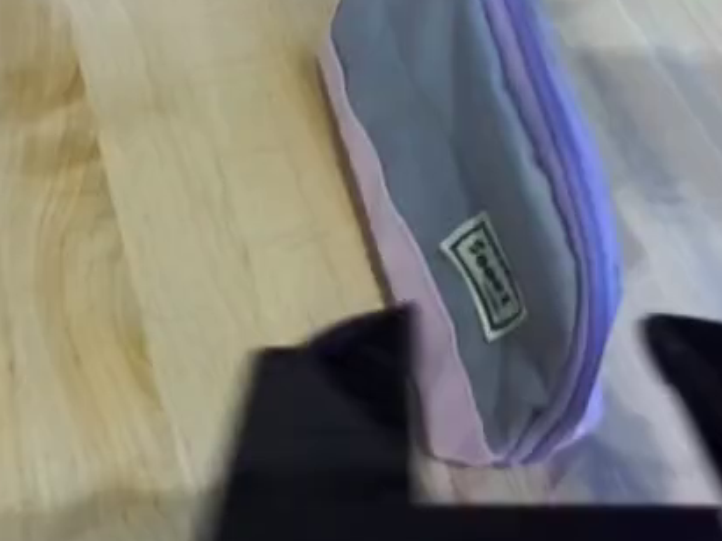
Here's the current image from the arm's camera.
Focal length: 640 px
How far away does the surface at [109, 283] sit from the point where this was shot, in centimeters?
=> about 25.5cm
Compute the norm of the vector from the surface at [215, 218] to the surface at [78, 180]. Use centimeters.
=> about 6.0cm
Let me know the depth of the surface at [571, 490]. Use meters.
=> about 0.235m
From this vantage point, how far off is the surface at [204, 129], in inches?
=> about 11.5in
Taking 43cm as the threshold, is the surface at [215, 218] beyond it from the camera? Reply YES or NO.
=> NO
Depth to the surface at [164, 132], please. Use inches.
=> about 11.4in
